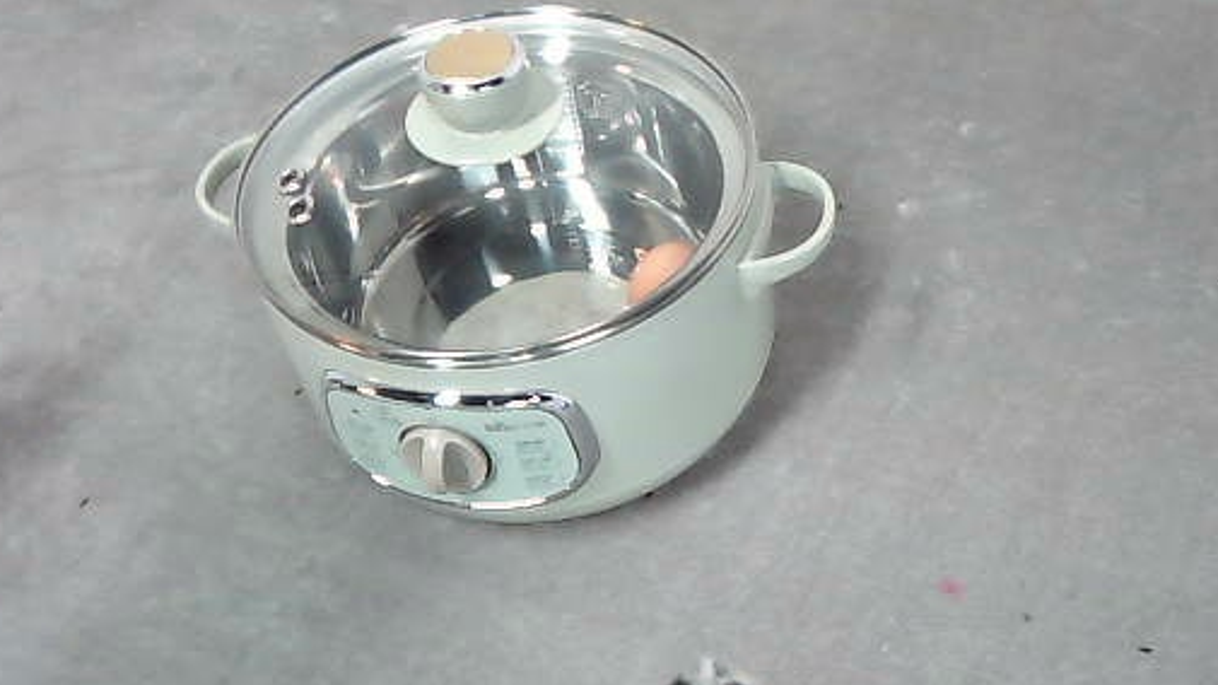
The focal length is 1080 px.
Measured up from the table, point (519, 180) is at 7 cm.
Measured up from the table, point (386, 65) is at 14 cm.
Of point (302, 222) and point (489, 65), point (302, 222) is lower.
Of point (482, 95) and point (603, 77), point (603, 77) is lower.
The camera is 46 cm above the table.
